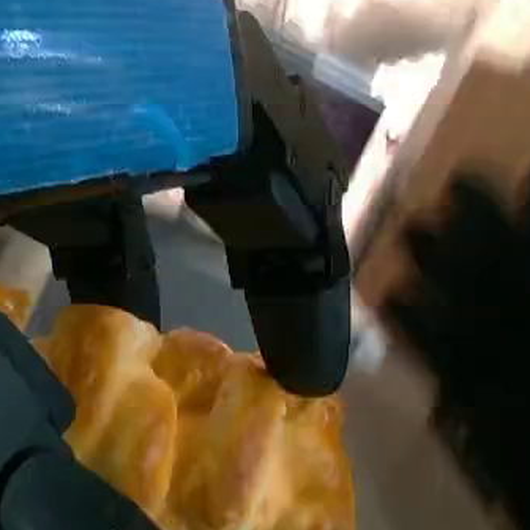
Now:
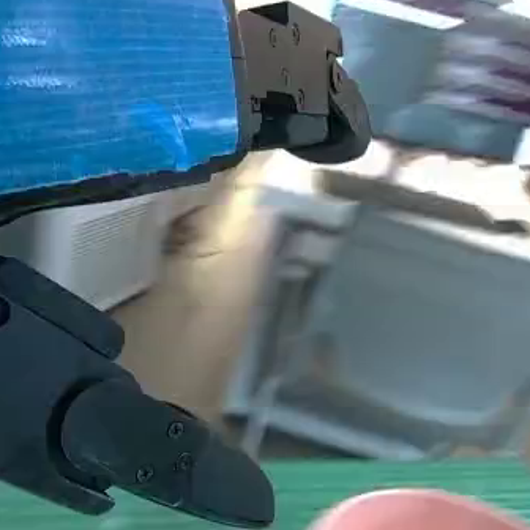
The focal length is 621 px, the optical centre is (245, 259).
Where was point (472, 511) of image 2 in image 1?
out of view
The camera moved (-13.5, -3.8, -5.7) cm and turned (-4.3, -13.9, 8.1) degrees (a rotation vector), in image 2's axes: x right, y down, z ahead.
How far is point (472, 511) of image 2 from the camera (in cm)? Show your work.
Same point in image 1: out of view, so can't triangulate
Depth by eye ≈ 36.2 cm
